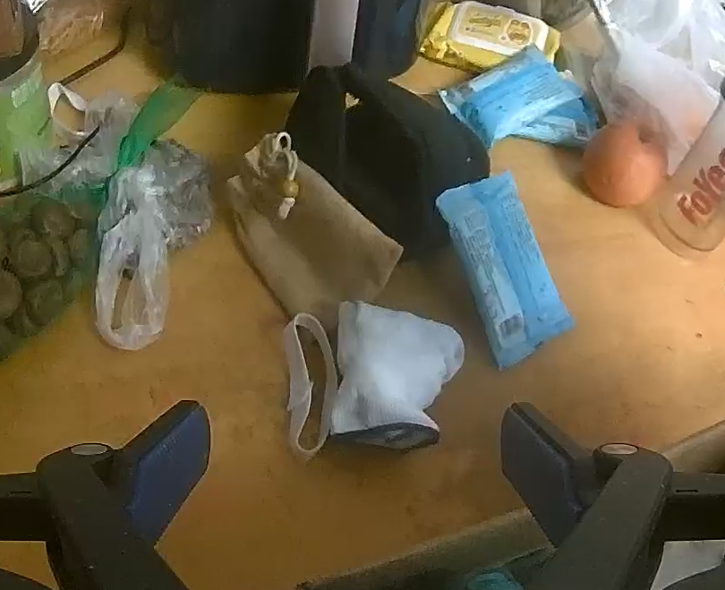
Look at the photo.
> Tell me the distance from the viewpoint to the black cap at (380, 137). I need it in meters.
Approximately 0.408 m
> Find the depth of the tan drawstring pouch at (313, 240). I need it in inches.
Approximately 16.3 in
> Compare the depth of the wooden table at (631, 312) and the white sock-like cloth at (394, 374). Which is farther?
The wooden table
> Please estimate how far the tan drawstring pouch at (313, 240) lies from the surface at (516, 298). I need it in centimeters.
Approximately 14.2 cm
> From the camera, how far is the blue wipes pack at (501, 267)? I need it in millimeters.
Approximately 438 mm
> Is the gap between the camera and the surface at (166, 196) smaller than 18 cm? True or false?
False
